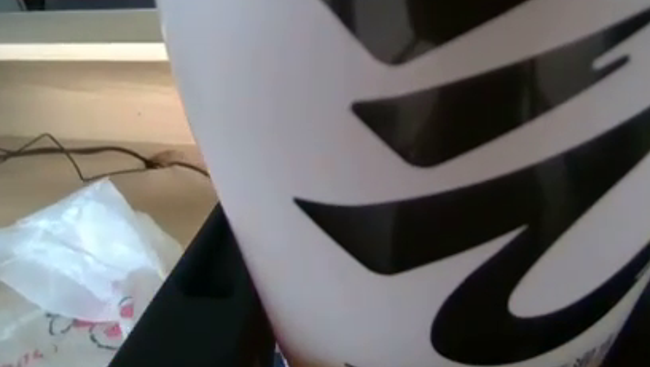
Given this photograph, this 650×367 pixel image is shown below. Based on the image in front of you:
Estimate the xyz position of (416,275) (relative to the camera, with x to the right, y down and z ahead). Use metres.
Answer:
(0.011, 0.011, 0.060)

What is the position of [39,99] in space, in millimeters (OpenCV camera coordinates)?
(-369, -110, 725)

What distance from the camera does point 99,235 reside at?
0.41 meters

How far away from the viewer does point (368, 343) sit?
0.233ft

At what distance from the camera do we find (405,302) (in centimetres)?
6.4

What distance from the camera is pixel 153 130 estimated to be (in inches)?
26.96

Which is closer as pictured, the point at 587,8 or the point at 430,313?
the point at 587,8

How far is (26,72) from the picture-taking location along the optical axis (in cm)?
70.3

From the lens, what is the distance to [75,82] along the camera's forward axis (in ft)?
2.25

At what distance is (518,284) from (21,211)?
629mm

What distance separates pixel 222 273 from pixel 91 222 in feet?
1.16

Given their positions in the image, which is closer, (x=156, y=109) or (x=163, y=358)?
(x=163, y=358)

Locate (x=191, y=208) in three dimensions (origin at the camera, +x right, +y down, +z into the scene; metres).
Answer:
(-0.133, 0.025, 0.552)

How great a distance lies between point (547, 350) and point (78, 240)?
0.41 metres

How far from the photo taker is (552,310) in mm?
64

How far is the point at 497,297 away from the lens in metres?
0.06

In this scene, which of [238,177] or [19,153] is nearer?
[238,177]

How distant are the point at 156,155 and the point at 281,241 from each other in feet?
2.05

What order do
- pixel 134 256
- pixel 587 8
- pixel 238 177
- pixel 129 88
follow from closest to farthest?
pixel 587 8
pixel 238 177
pixel 134 256
pixel 129 88

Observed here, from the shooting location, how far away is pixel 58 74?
0.69m

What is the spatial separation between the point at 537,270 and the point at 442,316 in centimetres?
1.3

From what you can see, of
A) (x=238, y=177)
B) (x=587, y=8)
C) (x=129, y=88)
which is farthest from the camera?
(x=129, y=88)

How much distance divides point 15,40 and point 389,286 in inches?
26.34
